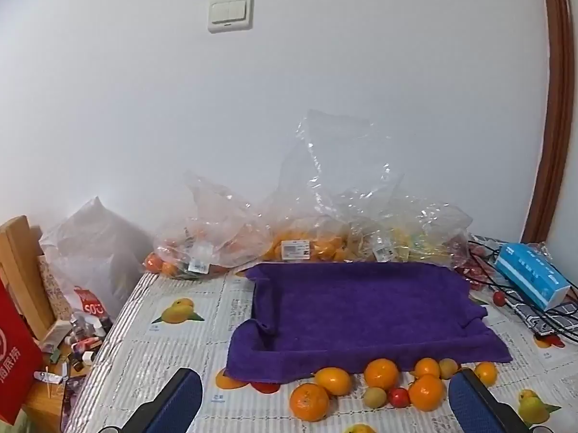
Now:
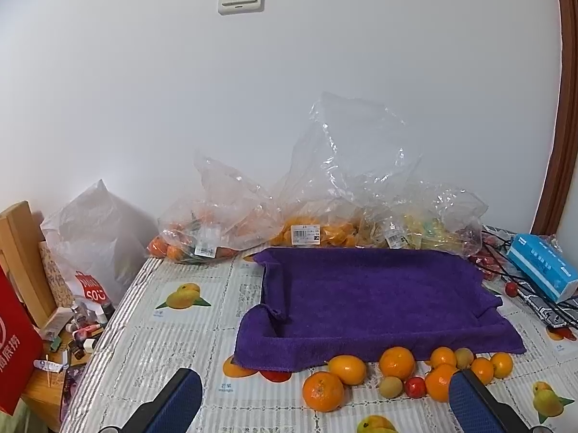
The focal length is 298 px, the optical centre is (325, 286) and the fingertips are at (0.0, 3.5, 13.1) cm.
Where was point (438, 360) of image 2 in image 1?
[421, 370]
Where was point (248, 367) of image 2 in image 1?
[239, 379]
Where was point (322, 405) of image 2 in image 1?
[308, 415]
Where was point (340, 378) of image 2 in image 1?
[326, 389]
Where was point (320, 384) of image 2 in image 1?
[306, 395]
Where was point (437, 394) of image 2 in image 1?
[421, 403]
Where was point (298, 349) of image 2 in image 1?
[286, 362]
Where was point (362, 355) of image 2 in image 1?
[347, 367]
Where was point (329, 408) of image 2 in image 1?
[316, 418]
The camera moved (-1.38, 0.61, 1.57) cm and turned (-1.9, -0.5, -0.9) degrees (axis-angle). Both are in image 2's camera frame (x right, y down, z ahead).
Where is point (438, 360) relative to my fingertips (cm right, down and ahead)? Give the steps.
Same point in image 1: (421, 370)
Lens distortion: too large to triangulate
Estimated depth ~ 32.5 cm
Right of the camera ~ 13.3 cm
Down from the camera ~ 8.6 cm
Offset = (right, down, depth) - fingertips = (13.3, 8.6, 32.5) - (0.0, 3.5, 13.1) = (13.3, 5.1, 19.4) cm
Would the fingertips close on that exact spot? no
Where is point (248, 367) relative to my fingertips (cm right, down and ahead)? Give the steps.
Same point in image 1: (239, 379)
Lens distortion: small
Without the rotation = (239, 379) rotated by (1.9, 0.5, 0.9) degrees = (241, 367)
Parallax in x = 241 - 248 = -7 px, too small to triangulate
Estimated depth ~ 32.4 cm
Right of the camera ~ -8.7 cm
Down from the camera ~ 9.2 cm
Offset = (right, down, depth) - fingertips = (-8.7, 9.2, 32.4) - (0.0, 3.5, 13.1) = (-8.7, 5.7, 19.3) cm
Would the fingertips close on that exact spot? no
